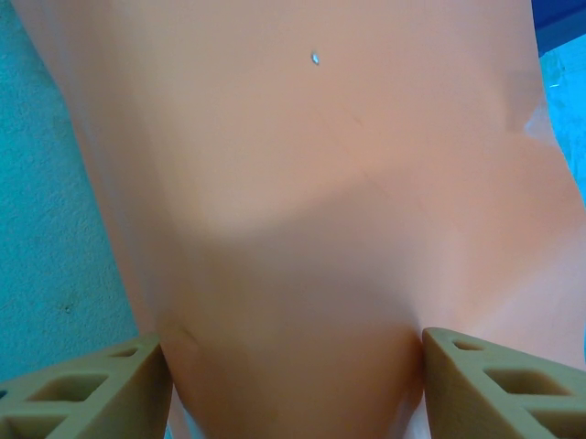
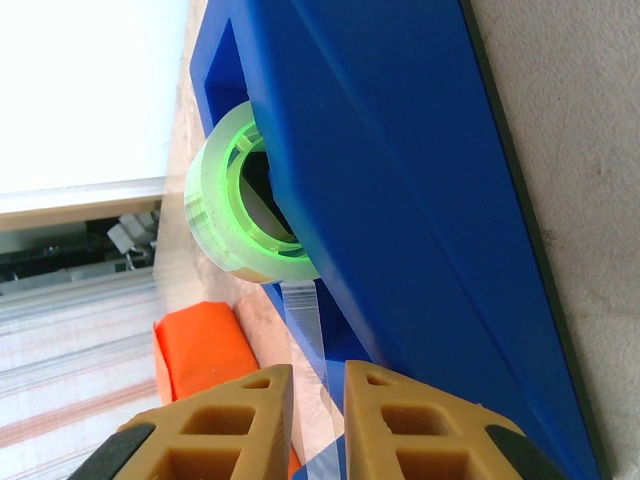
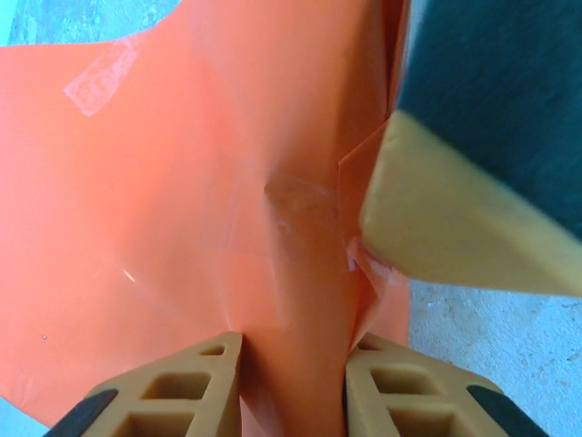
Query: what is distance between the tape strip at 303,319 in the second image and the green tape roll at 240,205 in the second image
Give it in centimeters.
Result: Close to 3.3 cm.
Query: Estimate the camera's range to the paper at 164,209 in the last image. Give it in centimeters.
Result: It's roughly 12.1 cm from the lens.
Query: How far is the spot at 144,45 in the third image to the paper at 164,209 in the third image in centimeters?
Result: Estimated: 5.9 cm.
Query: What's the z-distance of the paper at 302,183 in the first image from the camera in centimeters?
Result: It's about 7.5 cm away.
